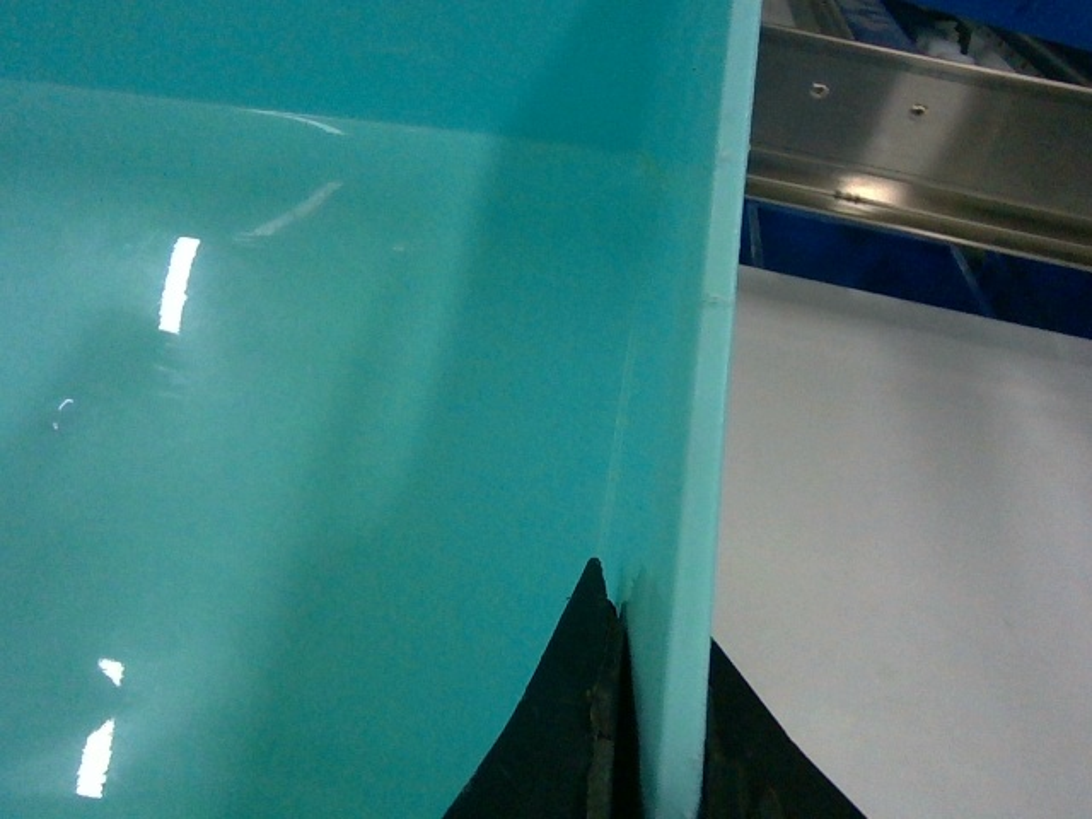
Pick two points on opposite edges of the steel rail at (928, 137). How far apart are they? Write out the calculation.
True size ≈ 10.8 cm
Edge pixels: (909, 230), (944, 62)
Apparent size = sqrt((944 - 909)^2 + (230 - 62)^2) = 172 px
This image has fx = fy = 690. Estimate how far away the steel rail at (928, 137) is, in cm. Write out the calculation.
Distance from the camera = focal length * true size / apparent size = 690 * 10.8 / 172 = 43.3 cm
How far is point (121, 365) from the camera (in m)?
0.179
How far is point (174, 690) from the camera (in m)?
0.156
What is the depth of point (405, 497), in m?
0.169
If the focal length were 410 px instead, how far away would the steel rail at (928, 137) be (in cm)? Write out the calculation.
Distance from the camera = focal length * true size / apparent size = 410 * 10.8 / 172 = 25.7 cm
